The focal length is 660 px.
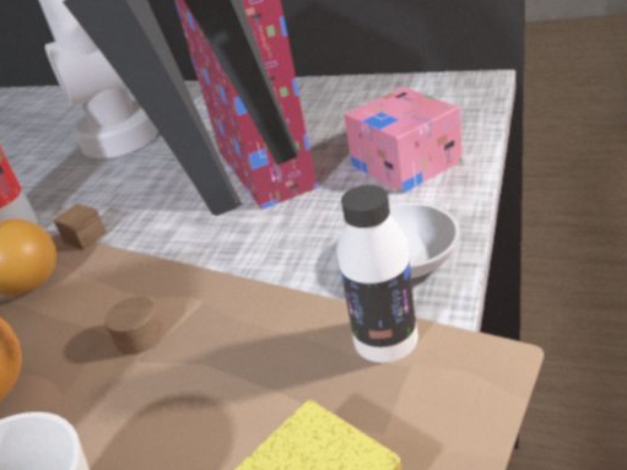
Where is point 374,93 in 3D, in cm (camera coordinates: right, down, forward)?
(7.9, -18.2, 83.9)

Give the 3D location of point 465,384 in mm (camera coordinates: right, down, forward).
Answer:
(102, 100, 436)

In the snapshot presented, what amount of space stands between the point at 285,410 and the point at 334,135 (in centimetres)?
39.8

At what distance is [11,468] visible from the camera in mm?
375

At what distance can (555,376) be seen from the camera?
1.401 m

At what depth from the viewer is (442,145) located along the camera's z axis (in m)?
0.642

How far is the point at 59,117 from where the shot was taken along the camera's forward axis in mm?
957

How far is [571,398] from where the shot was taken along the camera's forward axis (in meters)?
1.349

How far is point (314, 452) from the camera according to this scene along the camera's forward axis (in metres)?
0.368

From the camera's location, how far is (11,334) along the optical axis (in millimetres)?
491

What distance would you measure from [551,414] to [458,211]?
0.895 meters

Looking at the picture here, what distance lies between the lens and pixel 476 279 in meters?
0.522

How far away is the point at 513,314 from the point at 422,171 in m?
0.523

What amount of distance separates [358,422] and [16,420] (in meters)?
0.203

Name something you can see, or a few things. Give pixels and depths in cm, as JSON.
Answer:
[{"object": "cylinder", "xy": [134, 325], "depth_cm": 50.5}, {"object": "cube", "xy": [80, 226], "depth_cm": 64.2}, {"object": "box", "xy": [404, 138], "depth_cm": 60.8}, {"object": "bottle", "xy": [376, 276], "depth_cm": 41.9}]

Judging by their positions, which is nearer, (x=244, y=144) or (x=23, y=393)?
(x=23, y=393)
